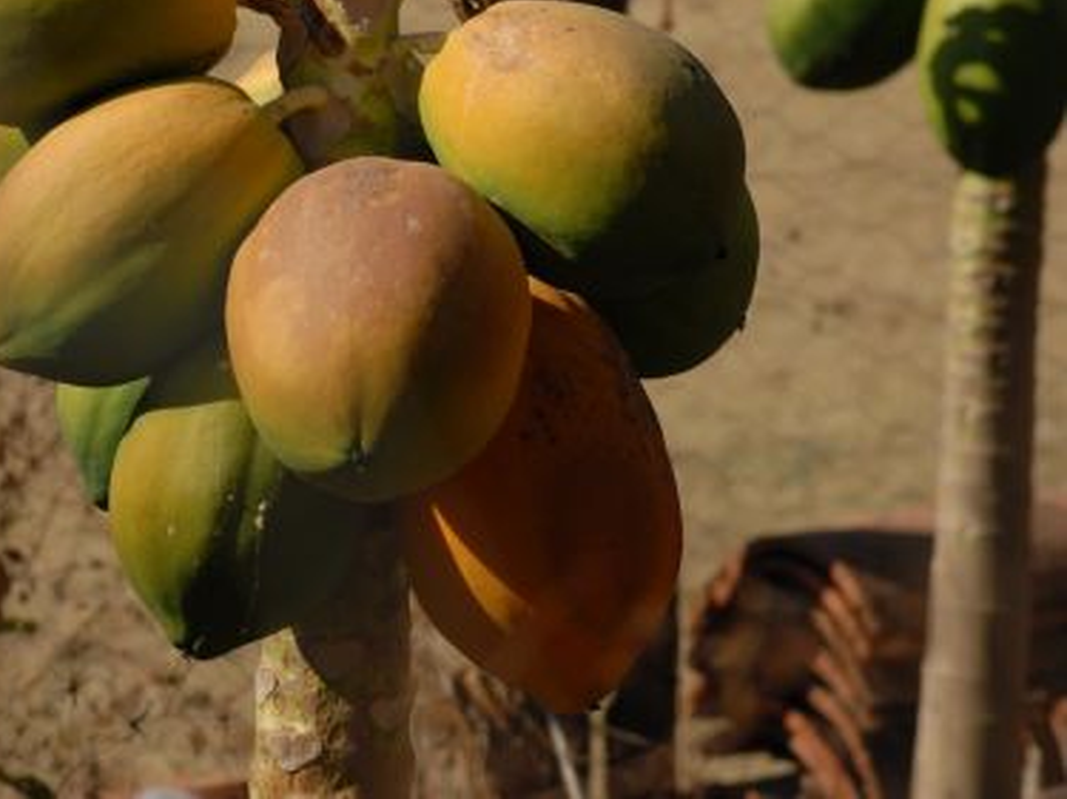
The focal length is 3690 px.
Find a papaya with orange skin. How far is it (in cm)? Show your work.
Location: (553, 521)
Edge pixels: (530, 692), (587, 311)
Apparent size = √((587 − 530)² + (692 − 311)²) = 385 px
True size ≈ 17.6 cm
Depth = focal length × true size / apparent size = 3690 × 17.6 / 385 = 168.7 cm
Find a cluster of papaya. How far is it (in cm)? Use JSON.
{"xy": [331, 280], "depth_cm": 162.6}
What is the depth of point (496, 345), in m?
1.62
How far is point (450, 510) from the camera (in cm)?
168.2
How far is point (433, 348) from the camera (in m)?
1.61
